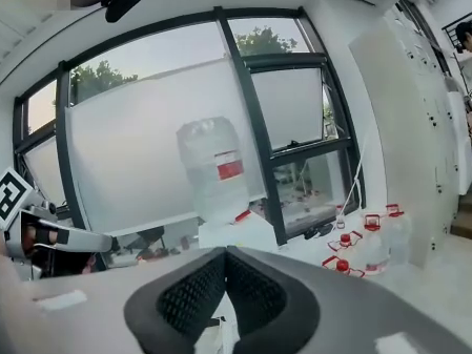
**Question:** At which pixel can you see a bottle, and how far away, in centimetres?
**Answer:** <210, 168>, 58cm

